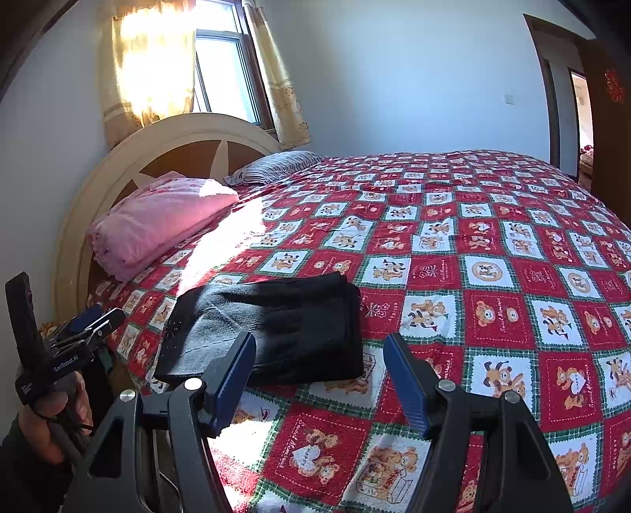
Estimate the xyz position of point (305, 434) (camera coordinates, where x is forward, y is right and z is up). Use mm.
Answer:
(202, -13, -162)

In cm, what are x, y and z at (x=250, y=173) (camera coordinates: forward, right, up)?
(126.3, -38.3, 56.1)

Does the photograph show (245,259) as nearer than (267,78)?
Yes

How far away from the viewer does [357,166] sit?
112.4 cm

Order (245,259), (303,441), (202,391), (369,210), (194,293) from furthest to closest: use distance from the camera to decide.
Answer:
(369,210) → (245,259) → (194,293) → (303,441) → (202,391)

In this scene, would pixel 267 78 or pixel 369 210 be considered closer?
pixel 369 210

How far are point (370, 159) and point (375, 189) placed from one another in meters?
0.692

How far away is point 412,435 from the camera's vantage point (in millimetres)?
172

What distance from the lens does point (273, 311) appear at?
302mm

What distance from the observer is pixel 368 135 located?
2.066 meters

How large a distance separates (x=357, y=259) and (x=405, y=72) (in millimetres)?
2219

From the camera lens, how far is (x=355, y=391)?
0.227 metres

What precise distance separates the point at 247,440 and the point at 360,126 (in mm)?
2478

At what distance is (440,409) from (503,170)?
1113 millimetres

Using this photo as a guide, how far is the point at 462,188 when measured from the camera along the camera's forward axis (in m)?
0.622

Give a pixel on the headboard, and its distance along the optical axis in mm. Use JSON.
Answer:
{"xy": [174, 130], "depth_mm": 957}

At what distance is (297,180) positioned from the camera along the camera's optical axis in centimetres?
106.9

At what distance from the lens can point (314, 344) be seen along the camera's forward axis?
24.4cm
